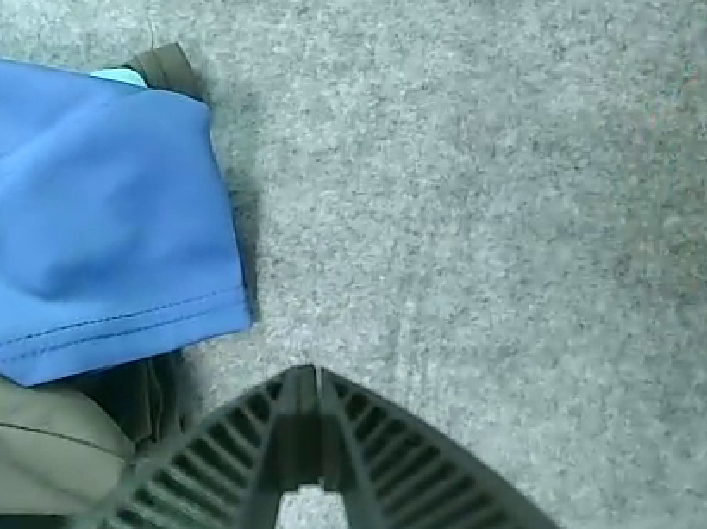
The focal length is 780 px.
whats closer to the camera the surface at [30, 314] or the surface at [157, 16]

surface at [30, 314]

whats closer to the camera the blue shirt @ [6, 211] or the surface at [207, 459]

surface at [207, 459]

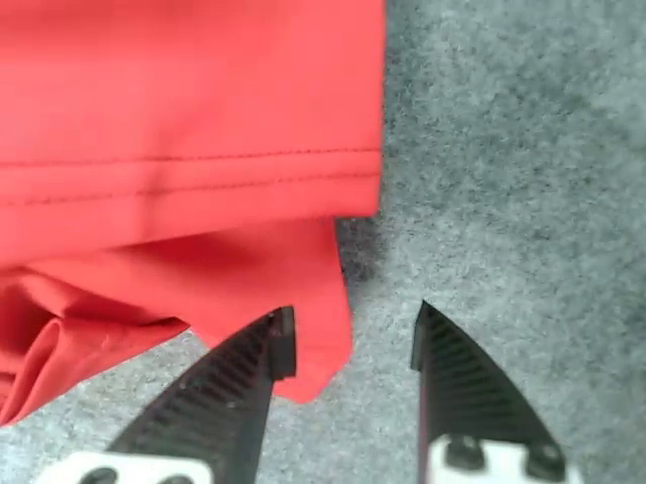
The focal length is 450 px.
whats closer to the camera the surface at [421, 108] or the red shirt @ [183, 121]

red shirt @ [183, 121]

whats closer to the camera the surface at [495, 20] or the surface at [217, 191]

surface at [217, 191]

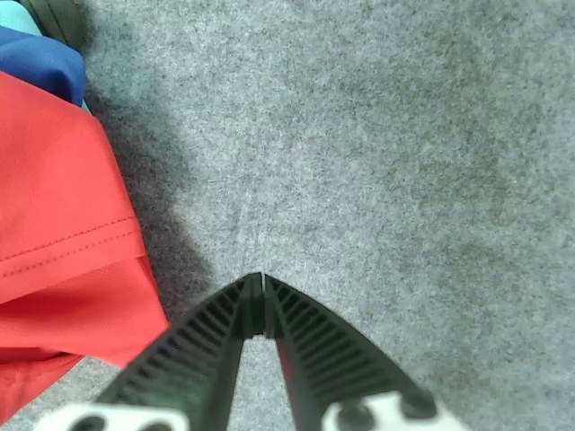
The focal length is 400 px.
whats closer to the camera the blue shirt @ [36, 67] or the surface at [451, 232]

blue shirt @ [36, 67]

whats closer to the camera the surface at [235, 277] or the red shirt @ [62, 233]

red shirt @ [62, 233]

